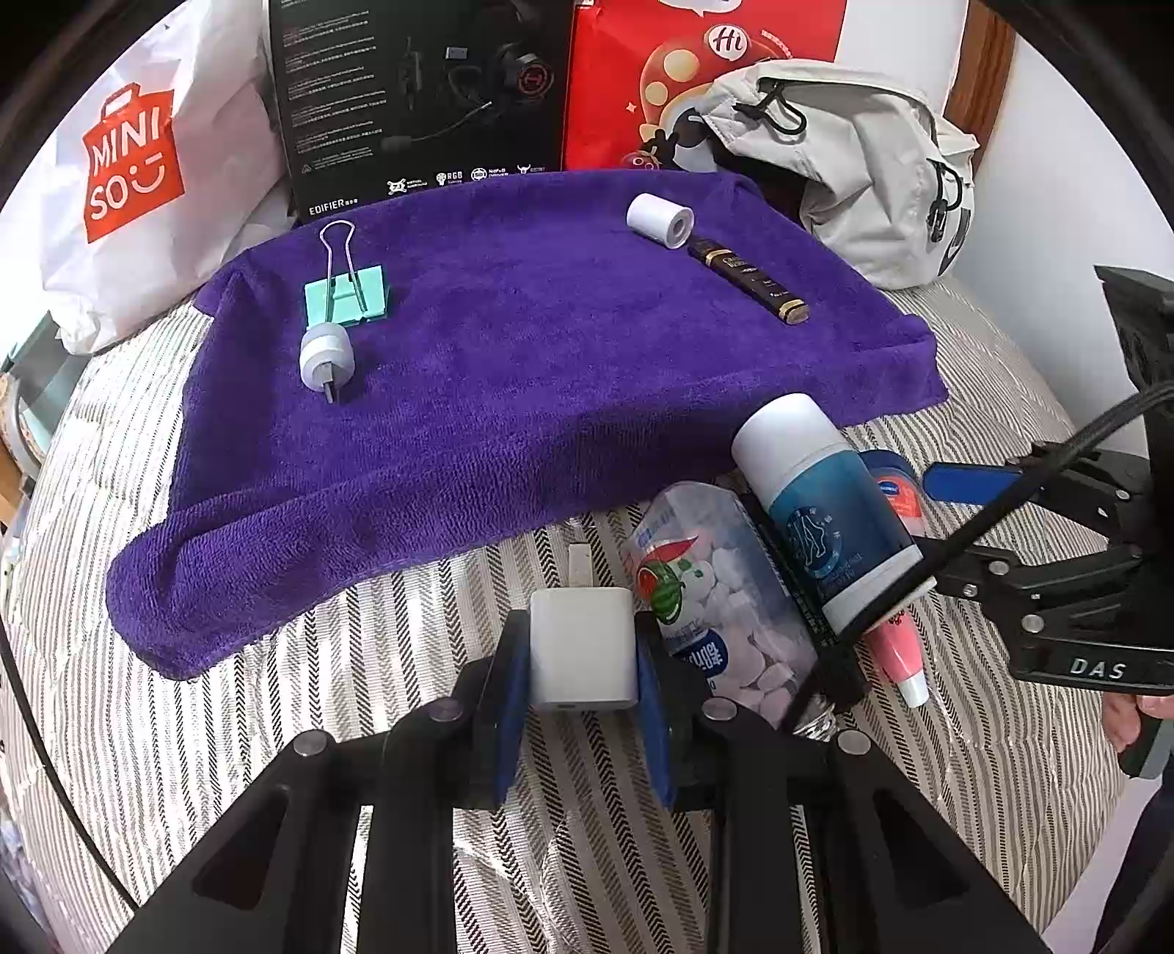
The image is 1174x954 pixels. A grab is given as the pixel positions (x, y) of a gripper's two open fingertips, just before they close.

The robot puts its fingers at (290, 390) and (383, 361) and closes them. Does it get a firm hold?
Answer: Yes

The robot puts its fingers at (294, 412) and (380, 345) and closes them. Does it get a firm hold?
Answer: Yes

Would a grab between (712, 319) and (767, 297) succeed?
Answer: No

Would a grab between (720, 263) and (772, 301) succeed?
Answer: No

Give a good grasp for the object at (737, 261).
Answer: [[719, 292], [765, 270]]

